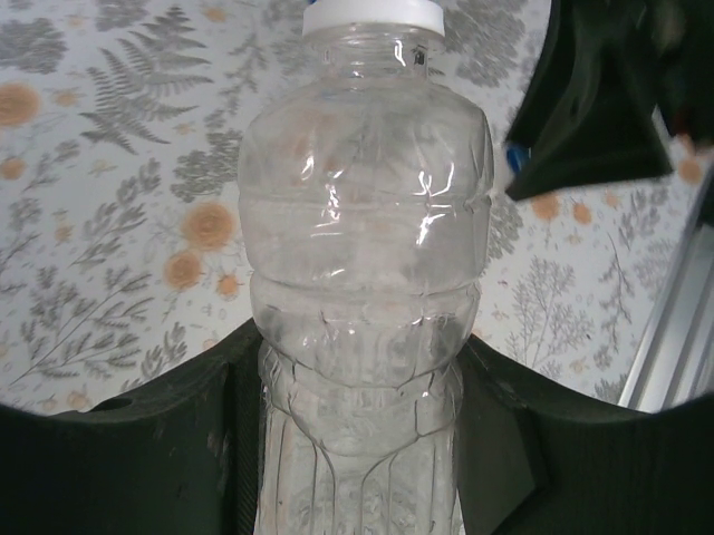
1. How far into the scene is the point at column 658, row 398, counting from the camera? Spell it out.
Thirty-nine centimetres
2. Judging from the image, how far is the point at column 405, row 137 from the point at column 94, row 390? Spell it out.
Thirty-three centimetres
3. Depth of the point at column 405, row 137 from the viewer? Spell it out.
Nine centimetres
